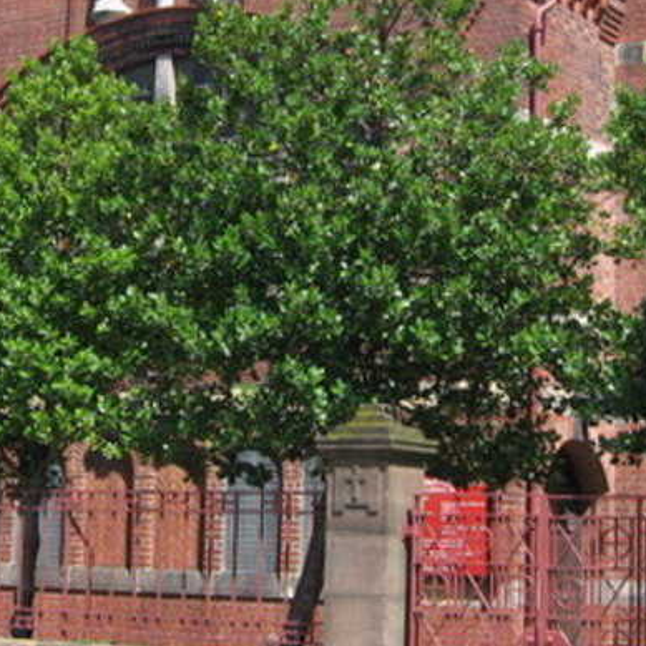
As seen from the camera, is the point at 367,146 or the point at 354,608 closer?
the point at 354,608

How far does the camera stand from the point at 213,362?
1621cm

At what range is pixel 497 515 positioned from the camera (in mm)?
13299

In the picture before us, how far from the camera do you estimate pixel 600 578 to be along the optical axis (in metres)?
13.0

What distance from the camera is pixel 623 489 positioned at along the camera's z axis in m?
24.3

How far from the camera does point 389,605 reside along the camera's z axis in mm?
13719

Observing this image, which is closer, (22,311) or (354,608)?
(354,608)

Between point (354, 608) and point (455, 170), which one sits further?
point (455, 170)

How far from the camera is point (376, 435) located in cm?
1374

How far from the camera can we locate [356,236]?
52.3 feet

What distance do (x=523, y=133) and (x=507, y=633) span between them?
4999mm

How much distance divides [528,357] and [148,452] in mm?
3620

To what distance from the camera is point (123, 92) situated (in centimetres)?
2106

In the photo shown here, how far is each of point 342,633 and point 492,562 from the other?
4.32 feet

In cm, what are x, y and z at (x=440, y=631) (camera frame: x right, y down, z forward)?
(87, 228, 1377)

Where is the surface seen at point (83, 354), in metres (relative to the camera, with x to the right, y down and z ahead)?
(-2.28, 0.30, 17.68)

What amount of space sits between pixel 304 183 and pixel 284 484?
7209mm

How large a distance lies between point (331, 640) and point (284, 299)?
325 centimetres

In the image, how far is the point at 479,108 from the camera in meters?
16.7

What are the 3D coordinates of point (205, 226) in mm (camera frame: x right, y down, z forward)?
(-1057, -863, 16516)

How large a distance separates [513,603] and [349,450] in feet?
5.53
